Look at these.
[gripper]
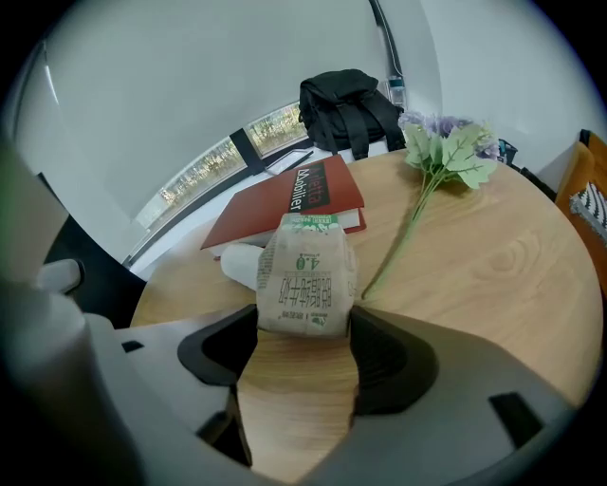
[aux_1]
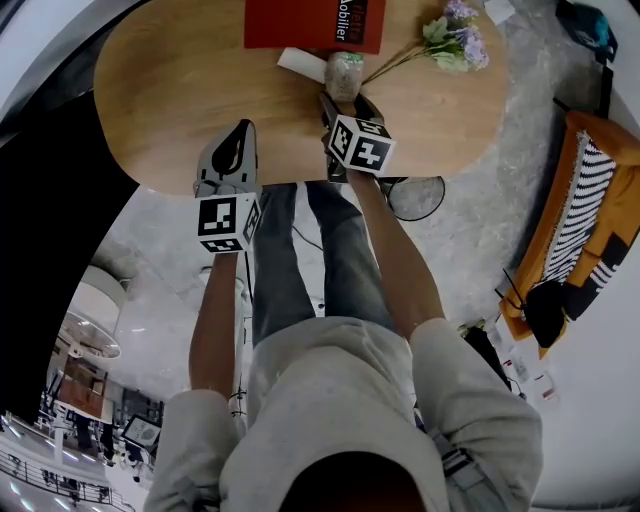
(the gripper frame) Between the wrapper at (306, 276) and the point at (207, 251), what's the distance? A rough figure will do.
0.26 m

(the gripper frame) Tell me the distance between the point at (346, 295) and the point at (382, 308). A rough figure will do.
0.03 m

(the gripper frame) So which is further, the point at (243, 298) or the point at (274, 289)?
the point at (243, 298)

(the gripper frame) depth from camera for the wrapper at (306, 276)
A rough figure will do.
0.10 m

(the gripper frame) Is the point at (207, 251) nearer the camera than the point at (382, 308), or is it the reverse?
the point at (382, 308)

